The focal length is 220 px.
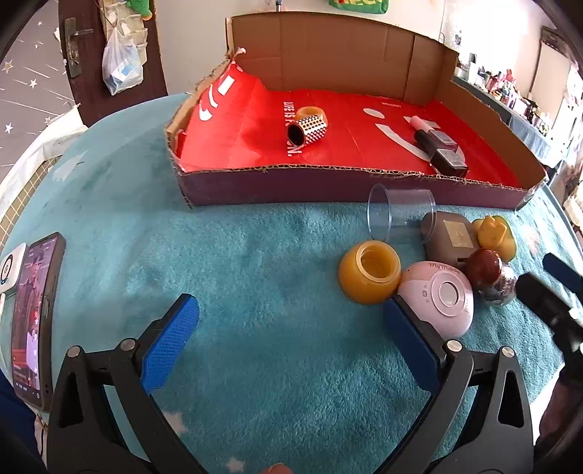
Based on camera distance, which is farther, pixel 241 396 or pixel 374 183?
pixel 374 183

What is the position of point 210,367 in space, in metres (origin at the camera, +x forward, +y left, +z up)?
(0.093, 0.040, -0.068)

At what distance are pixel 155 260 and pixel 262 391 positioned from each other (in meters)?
0.10

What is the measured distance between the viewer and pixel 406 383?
3.44 inches

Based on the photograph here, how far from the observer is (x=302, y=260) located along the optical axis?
13.3 cm

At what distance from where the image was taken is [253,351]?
0.10 m

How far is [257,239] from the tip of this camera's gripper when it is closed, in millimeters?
38

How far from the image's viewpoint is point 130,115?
0.999 ft

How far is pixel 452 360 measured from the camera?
54mm

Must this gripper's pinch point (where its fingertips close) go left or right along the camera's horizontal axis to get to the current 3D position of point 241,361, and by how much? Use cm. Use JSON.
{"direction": "left", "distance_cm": 2.4}

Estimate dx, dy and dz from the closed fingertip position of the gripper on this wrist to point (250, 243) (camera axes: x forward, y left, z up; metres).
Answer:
(0.009, 0.025, 0.029)

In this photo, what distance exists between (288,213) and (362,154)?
10.0cm

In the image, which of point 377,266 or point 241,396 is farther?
point 377,266

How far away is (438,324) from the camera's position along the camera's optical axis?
88mm

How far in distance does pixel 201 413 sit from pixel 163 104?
442mm

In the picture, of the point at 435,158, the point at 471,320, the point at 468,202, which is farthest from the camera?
the point at 435,158

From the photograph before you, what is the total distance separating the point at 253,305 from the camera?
11.6 centimetres

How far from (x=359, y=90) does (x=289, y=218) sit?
0.976 ft

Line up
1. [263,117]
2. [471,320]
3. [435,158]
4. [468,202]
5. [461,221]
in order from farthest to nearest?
[263,117] > [435,158] > [468,202] > [461,221] > [471,320]

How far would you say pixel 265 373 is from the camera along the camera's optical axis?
9.4cm

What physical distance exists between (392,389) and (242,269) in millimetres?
109

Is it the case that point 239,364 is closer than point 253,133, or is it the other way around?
point 239,364

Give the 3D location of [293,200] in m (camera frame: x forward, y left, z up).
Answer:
(0.155, -0.003, 0.023)

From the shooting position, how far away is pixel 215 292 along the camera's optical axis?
11.9 cm

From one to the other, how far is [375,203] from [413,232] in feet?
0.10

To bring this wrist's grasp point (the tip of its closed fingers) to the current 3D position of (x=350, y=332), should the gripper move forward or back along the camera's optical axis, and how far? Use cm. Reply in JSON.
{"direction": "back", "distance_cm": 2.4}

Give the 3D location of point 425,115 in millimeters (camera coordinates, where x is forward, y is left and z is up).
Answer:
(294, -232, 202)
